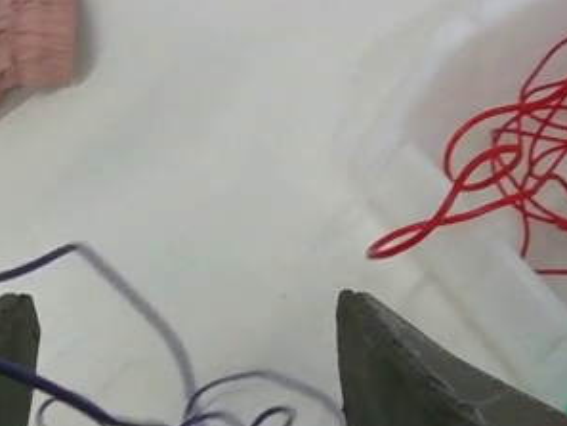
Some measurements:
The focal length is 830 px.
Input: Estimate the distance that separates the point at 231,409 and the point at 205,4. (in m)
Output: 0.212 m
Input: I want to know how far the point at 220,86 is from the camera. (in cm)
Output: 39.8 cm
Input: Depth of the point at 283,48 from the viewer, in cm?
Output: 40.4 cm
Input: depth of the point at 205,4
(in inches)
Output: 16.7 in
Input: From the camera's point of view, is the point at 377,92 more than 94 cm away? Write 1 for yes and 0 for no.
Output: 0
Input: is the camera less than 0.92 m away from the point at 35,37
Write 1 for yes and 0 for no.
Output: 1
